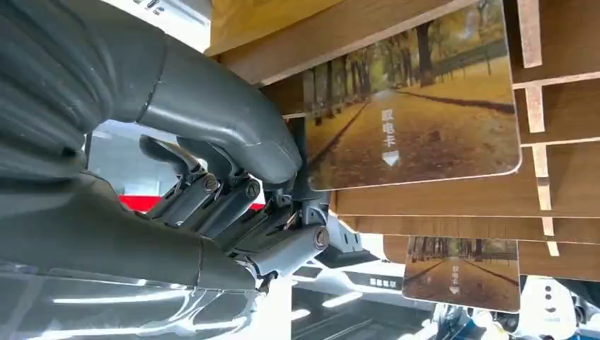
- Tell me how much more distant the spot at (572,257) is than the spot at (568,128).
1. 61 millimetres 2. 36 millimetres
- 1.
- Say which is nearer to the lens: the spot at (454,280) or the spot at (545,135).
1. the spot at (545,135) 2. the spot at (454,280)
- 1.
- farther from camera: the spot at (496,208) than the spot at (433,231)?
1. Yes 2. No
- 2.
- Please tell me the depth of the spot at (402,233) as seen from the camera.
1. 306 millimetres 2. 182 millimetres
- 2.
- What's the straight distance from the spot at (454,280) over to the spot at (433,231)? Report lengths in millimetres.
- 27 millimetres.
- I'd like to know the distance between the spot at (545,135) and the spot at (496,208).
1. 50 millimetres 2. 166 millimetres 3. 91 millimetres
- 1.
